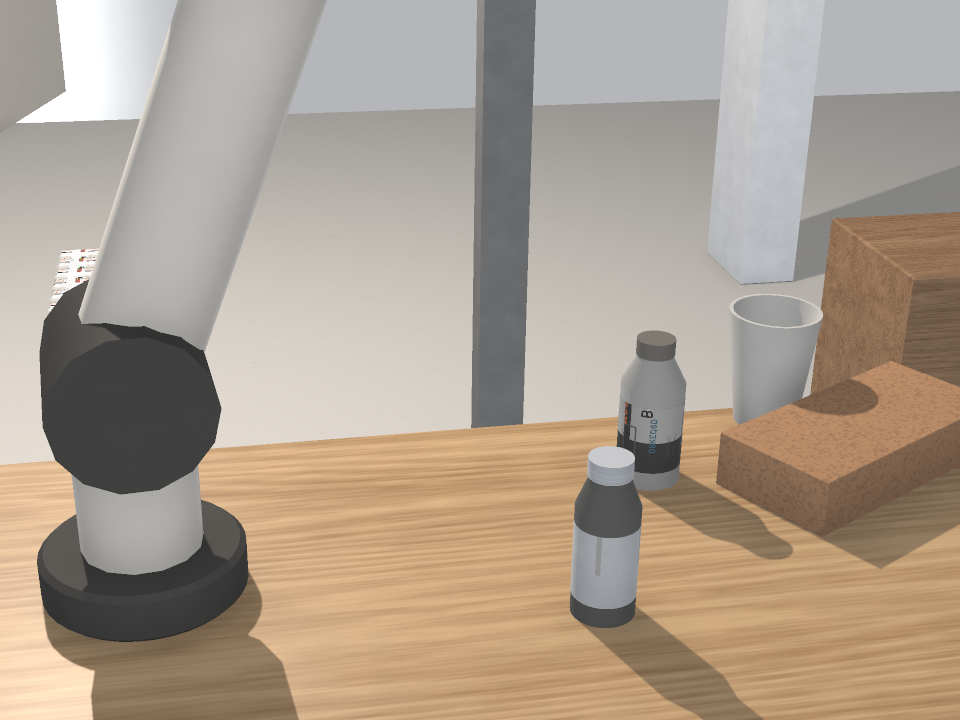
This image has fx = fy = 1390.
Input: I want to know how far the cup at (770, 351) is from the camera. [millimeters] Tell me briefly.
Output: About 1143 millimetres.
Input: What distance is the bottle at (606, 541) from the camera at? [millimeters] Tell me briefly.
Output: Somewhere near 891 millimetres.
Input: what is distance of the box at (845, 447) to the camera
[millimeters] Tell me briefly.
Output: Roughly 1060 millimetres.
